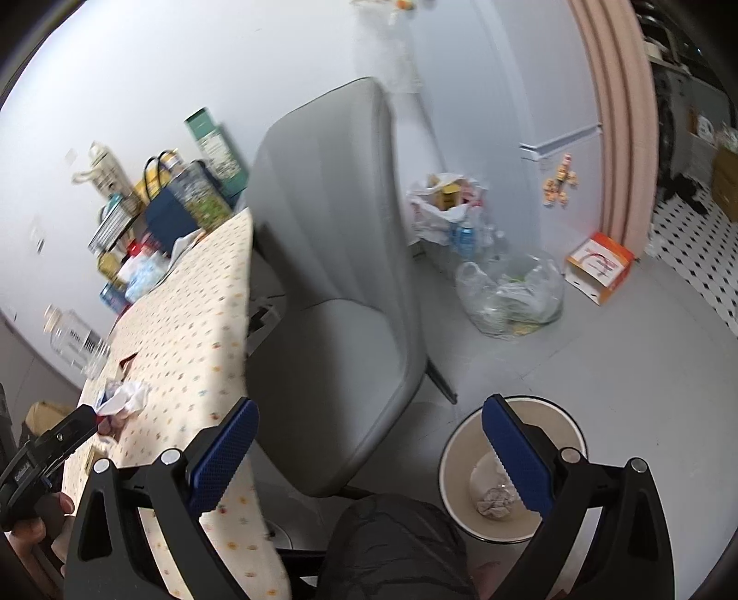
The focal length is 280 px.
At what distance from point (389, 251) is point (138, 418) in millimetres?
392

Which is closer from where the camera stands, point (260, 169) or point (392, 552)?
point (392, 552)

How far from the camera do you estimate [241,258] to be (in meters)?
0.427

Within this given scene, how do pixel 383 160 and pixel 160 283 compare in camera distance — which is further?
pixel 160 283

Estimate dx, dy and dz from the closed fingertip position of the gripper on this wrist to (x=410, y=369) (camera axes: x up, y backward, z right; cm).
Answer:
(-5.8, -37.5, 7.4)

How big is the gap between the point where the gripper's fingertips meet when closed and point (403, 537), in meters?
0.252

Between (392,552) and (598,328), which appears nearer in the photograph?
(392,552)

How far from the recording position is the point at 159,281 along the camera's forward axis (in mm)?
577

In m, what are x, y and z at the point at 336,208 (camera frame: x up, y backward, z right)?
(0.202, -0.503, -0.060)

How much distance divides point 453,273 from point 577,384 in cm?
64.0

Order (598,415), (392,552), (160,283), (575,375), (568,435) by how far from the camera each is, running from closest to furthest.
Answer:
(392,552) → (568,435) → (160,283) → (598,415) → (575,375)

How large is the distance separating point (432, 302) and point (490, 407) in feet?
3.548

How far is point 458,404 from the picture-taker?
2.784 feet

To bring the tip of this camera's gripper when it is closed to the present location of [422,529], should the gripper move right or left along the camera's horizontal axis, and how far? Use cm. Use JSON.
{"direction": "right", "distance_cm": 6.4}

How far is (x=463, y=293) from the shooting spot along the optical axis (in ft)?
2.886

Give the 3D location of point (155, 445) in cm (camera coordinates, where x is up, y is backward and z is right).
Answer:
(-13.2, -20.6, -21.9)

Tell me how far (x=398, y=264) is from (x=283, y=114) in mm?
853

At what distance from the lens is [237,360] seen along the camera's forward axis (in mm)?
288

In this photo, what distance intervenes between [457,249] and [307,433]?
761 millimetres

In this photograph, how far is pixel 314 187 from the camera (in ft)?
1.707

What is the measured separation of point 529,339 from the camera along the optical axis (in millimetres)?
871

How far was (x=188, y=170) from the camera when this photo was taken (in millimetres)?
494

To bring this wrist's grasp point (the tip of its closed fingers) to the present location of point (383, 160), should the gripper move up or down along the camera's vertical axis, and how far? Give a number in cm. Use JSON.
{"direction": "up", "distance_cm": 22.4}

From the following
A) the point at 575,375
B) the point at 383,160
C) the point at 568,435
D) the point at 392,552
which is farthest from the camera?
the point at 575,375

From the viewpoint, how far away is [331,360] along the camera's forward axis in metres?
0.591

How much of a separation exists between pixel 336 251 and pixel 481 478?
598mm

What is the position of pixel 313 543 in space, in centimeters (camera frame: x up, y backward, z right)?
(-76.7, -71.9, -18.7)
